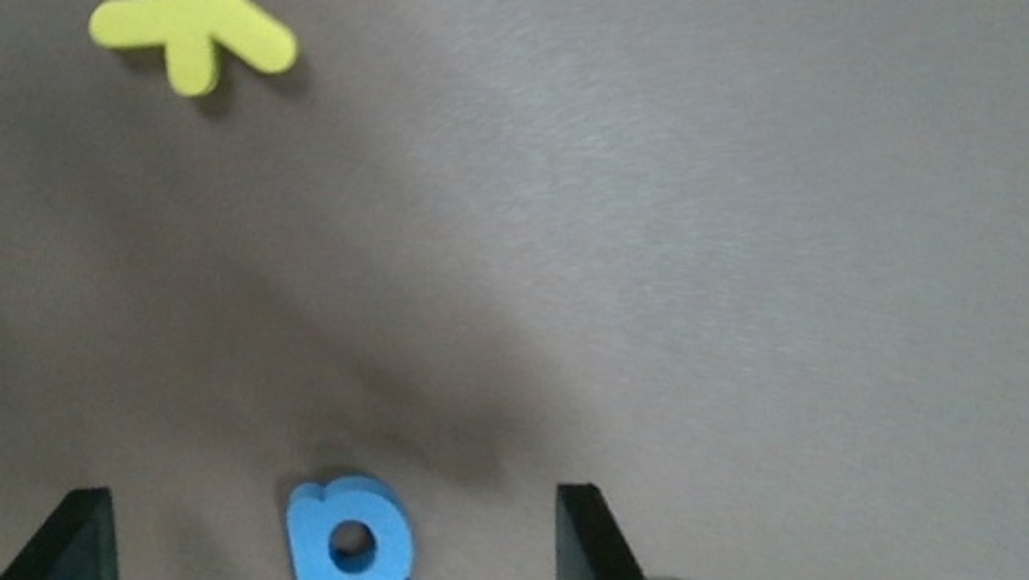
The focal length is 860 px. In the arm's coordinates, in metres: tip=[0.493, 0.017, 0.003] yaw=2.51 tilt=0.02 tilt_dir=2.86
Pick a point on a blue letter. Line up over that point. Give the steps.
Blue letter: pixel (351, 556)
Going straight down, the gripper lands at: (336, 503)
Offset right in the image ≈ 0.002 m
Offset up in the image ≈ -0.015 m
Image right, in the arm's axes = (cos(yaw), sin(yaw)) = (cos(2.51), sin(2.51)) = (-0.807, 0.590)
Image up, in the arm's axes = (-sin(yaw), cos(yaw)) = (-0.590, -0.807)
Move = offset right × image right + offset up × image up = 0.002 × (-0.807, 0.590) + (-0.015) × (-0.590, -0.807) = (0.007, 0.013) m
Target = tip + move = (0.493, 0.017) + (0.007, 0.013) = (0.500, 0.030) m
Length of the move = √(0.007² + 0.013²) = 0.015 m
Already lined up (within 0.02 m)? 0.015 < 0.02, so yes
